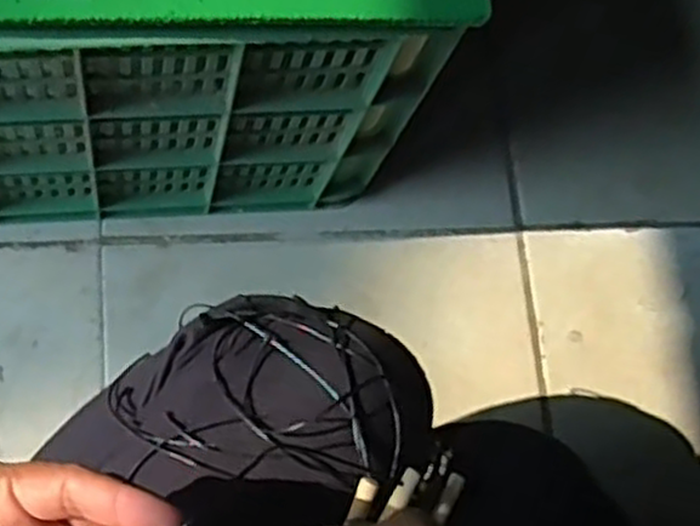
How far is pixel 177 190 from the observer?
743 mm

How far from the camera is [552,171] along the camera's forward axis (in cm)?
87.3

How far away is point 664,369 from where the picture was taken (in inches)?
33.13

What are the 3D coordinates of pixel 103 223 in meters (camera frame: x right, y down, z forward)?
(-0.223, -0.036, 0.753)

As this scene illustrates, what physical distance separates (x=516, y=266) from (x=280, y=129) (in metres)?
0.296

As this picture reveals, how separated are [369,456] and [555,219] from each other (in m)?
0.519

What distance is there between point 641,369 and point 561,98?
0.888 ft

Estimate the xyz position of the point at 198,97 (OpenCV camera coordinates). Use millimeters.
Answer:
(-105, -114, 585)

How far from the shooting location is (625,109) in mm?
901

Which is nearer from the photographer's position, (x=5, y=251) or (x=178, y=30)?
(x=178, y=30)

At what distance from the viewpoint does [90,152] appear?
0.633 meters

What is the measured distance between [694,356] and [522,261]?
0.187 m

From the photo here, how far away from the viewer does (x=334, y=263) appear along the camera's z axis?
796 millimetres

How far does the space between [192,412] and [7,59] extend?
0.843 ft

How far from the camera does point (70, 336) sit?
72.1 centimetres

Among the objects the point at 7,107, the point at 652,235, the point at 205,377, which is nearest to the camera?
the point at 205,377

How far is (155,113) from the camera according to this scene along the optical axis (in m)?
0.587

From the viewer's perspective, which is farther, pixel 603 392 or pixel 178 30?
pixel 603 392

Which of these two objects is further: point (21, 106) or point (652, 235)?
point (652, 235)

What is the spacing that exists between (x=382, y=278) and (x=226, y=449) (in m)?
0.425

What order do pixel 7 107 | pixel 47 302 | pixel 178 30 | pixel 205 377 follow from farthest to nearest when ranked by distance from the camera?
pixel 47 302
pixel 7 107
pixel 178 30
pixel 205 377

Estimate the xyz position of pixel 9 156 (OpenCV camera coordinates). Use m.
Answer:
(-0.259, -0.082, 0.627)

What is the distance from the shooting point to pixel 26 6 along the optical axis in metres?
0.462
